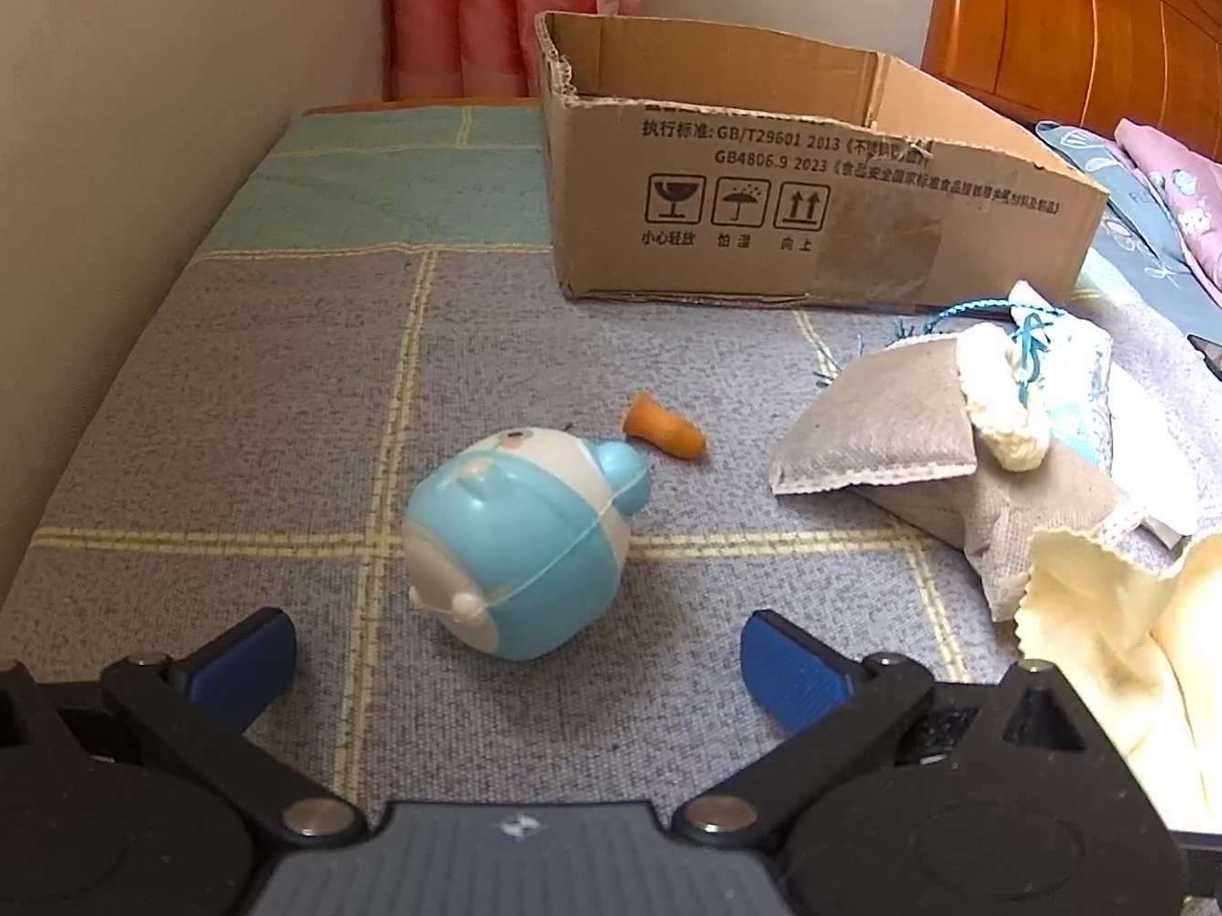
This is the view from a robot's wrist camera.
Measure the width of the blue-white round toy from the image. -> about 4.3 cm
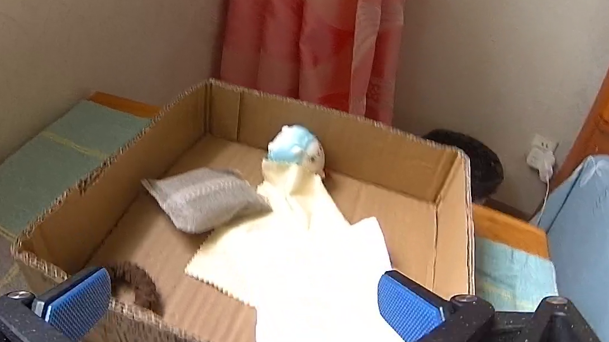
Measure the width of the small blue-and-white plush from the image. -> about 4.5 cm
